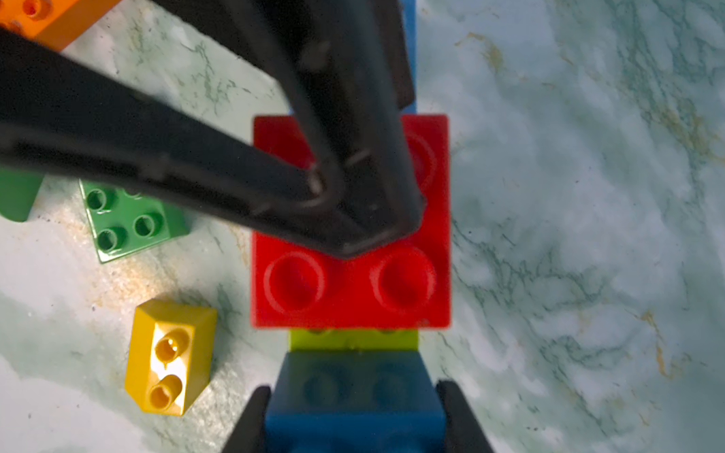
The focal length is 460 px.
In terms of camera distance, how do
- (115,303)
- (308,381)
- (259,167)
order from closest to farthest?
(259,167) < (308,381) < (115,303)

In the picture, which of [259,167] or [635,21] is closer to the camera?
[259,167]

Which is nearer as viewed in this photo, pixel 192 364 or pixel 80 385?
pixel 192 364

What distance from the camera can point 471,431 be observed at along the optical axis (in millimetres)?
85

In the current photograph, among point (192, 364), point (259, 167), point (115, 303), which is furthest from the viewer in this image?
point (115, 303)

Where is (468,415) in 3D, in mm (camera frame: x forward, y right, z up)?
(90, 19, -31)

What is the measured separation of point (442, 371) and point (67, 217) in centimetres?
18.0

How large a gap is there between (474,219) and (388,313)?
0.466 ft

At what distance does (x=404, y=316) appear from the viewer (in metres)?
0.076

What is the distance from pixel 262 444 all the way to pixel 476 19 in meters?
0.186

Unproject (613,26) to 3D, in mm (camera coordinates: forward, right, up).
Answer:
(205, 114, 86)

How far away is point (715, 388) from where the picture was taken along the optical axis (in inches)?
8.50

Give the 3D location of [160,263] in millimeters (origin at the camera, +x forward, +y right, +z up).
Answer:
(205, -91, -15)

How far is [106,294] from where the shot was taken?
205mm

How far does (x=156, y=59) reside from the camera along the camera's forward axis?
0.199 metres

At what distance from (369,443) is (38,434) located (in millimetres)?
193

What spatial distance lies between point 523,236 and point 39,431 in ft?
0.747

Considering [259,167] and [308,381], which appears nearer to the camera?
[259,167]

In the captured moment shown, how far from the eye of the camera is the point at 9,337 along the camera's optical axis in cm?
20.4

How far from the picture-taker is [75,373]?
20.6cm

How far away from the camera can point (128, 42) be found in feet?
0.651

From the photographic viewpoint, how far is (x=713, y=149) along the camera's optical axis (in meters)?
0.210

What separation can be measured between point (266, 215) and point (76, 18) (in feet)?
0.625
